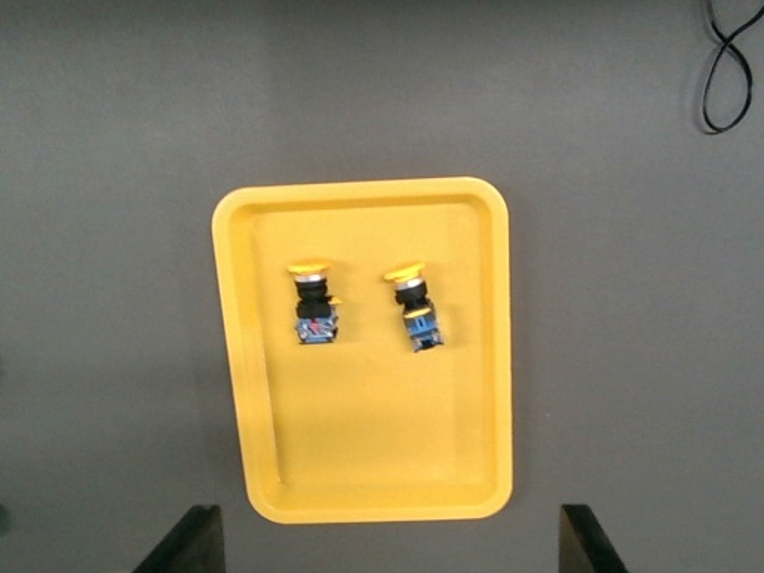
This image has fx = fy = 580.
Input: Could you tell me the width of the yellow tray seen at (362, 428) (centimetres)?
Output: 26.4 centimetres
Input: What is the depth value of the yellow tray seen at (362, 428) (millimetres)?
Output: 587 millimetres
